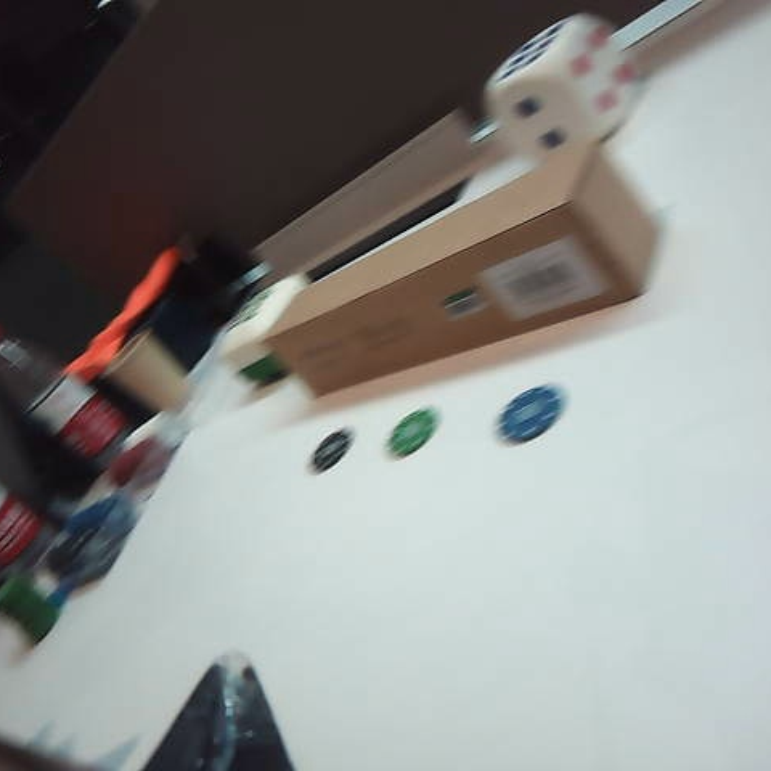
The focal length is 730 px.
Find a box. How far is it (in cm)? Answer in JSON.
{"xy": [553, 248], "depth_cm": 39.2}
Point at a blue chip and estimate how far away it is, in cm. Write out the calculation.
Position in the image: (532, 413)
Opposite edges: (501, 433), (561, 393)
Span in pixels = √((561 − 501)² + (433 − 393)²) = 72 px
Physical span ≈ 3.6 cm
Distance = focal length × physical span / span in pixels = 730 × 3.6 / 72 = 36.5 cm
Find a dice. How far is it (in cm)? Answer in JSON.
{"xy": [567, 87], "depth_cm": 53.8}
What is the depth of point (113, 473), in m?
0.767
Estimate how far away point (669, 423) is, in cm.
30.9
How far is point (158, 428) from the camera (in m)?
0.773
